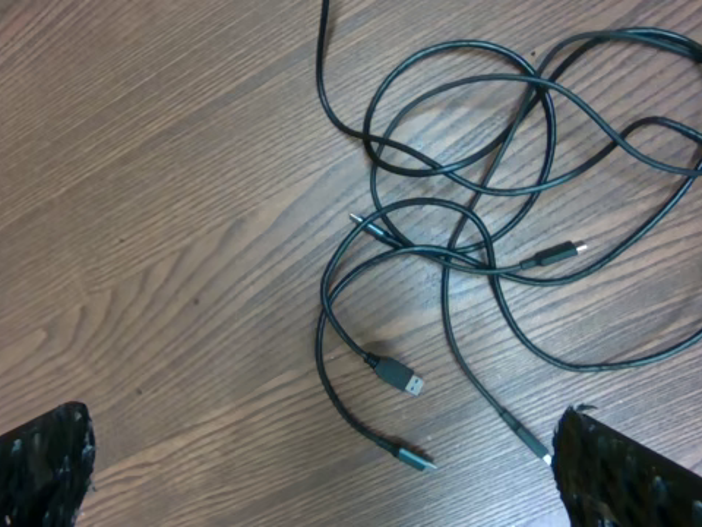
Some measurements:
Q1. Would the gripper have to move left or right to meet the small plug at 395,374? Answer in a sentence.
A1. Measured against the claw, the small plug at 395,374 lies right.

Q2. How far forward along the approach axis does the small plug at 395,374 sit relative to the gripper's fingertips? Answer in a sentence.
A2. In the gripper's forward direction, the gap from the tips to the small plug at 395,374 measures 0.190 metres.

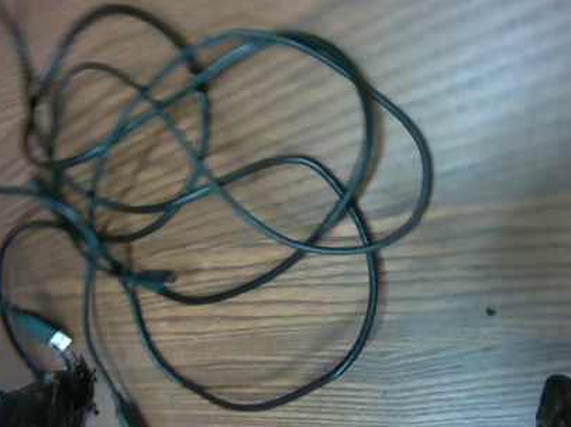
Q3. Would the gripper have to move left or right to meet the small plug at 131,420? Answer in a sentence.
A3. Measured against the claw, the small plug at 131,420 lies left.

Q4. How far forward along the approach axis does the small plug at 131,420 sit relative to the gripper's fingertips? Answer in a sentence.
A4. In the gripper's forward direction, the gap from the tips to the small plug at 131,420 measures 0.168 metres.

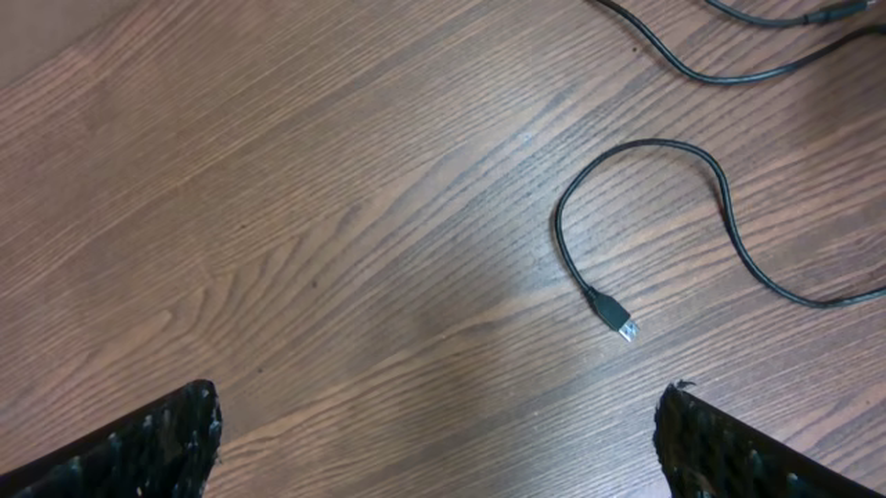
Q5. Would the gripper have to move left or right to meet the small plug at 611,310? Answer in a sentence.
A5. Measured against the claw, the small plug at 611,310 lies right.

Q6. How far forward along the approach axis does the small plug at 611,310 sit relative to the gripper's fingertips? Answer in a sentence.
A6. In the gripper's forward direction, the gap from the tips to the small plug at 611,310 measures 0.202 metres.

